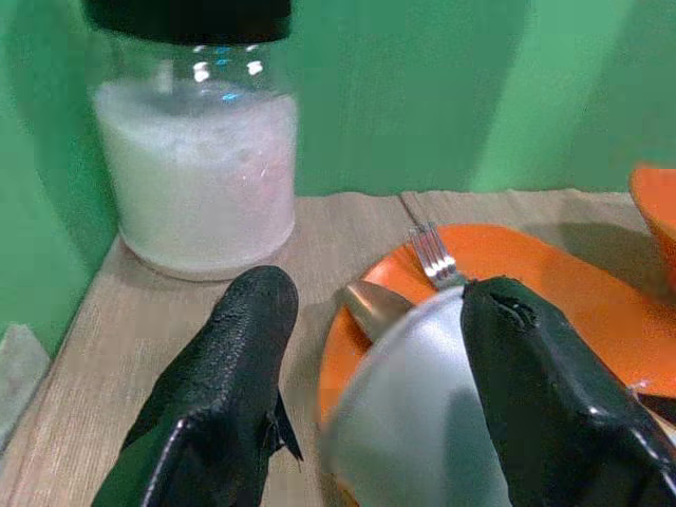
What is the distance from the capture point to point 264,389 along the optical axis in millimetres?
75

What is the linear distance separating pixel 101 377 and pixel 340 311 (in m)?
0.121

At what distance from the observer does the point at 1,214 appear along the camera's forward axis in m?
0.165

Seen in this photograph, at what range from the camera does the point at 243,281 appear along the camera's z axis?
93 mm

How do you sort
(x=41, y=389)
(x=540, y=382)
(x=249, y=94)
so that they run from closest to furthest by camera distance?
(x=540, y=382) < (x=41, y=389) < (x=249, y=94)

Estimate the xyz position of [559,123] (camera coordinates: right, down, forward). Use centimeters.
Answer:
(18.6, -11.4, 36.4)

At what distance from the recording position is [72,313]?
0.207 m

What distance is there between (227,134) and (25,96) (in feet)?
0.272

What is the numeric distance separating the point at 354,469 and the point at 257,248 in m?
0.154

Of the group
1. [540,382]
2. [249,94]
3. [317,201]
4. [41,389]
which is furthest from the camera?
[317,201]

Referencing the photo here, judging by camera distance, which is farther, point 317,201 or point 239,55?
point 317,201

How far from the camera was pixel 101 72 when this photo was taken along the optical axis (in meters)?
0.205

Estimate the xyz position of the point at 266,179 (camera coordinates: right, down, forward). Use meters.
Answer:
(-0.041, -0.042, 0.236)

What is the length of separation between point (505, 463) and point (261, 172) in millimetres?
189

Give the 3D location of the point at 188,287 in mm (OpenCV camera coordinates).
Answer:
(-88, 18, 248)

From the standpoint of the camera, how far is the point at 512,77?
329 millimetres

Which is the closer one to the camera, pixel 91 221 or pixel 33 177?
pixel 33 177

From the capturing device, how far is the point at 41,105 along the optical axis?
0.620ft

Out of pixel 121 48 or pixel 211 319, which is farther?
pixel 121 48

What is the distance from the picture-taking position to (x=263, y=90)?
217 millimetres

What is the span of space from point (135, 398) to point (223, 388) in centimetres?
15.7

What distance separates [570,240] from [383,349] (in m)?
0.280

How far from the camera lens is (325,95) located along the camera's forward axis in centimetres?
30.2
